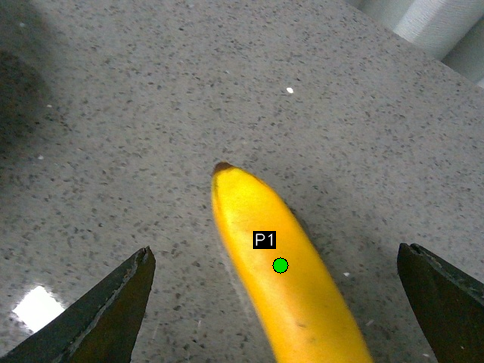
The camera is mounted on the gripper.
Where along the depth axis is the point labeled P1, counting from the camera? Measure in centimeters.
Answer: 11
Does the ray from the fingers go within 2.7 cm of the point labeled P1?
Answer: yep
